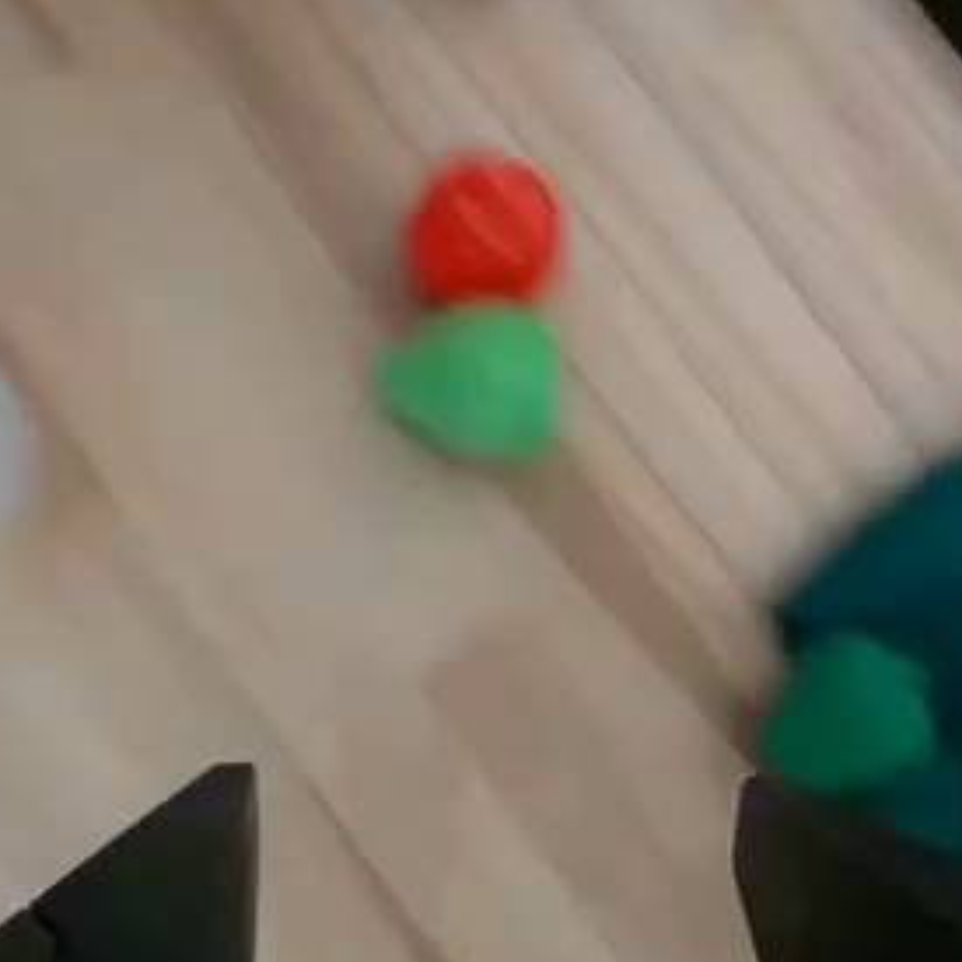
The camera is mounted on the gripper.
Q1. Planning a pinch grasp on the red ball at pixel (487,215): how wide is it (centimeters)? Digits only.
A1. 5.0

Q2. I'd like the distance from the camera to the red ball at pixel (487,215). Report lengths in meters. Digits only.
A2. 0.370

